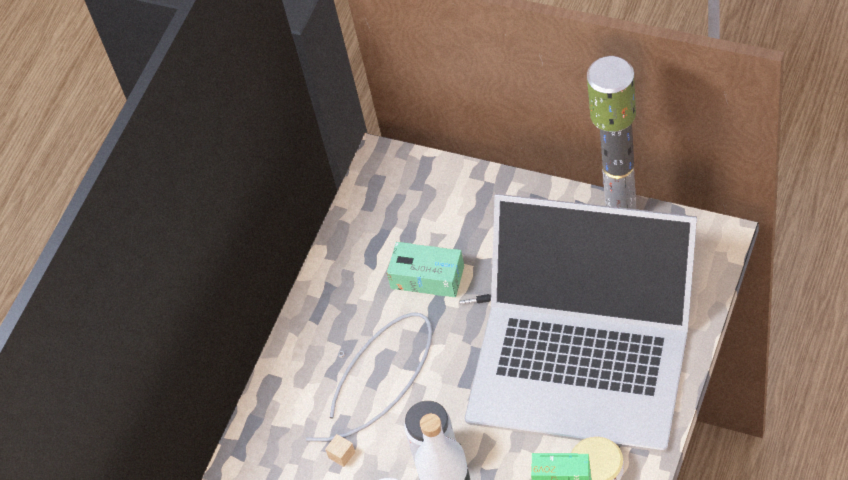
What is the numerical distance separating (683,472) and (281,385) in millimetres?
1170

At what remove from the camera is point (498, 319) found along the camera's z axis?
312.0cm

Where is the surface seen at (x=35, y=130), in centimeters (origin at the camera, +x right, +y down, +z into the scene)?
(-98.7, -27.8, 469.9)

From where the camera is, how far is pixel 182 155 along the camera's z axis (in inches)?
115.44

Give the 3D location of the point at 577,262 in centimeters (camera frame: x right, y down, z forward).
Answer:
(25.4, 3.7, 306.3)

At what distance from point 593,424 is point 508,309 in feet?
0.87

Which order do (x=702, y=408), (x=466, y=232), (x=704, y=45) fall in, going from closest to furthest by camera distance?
(x=704, y=45) < (x=466, y=232) < (x=702, y=408)

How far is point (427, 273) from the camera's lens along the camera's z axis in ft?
10.31

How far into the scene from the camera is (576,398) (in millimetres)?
3018

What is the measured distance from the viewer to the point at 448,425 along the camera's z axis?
2917 millimetres

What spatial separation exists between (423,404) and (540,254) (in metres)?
0.34

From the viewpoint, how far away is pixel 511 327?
310.8 cm

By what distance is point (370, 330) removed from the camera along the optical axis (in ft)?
10.35

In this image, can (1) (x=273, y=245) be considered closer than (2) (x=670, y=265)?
No

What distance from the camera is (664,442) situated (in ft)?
9.69

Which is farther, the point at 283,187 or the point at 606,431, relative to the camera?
the point at 283,187

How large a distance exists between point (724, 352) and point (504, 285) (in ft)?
2.56
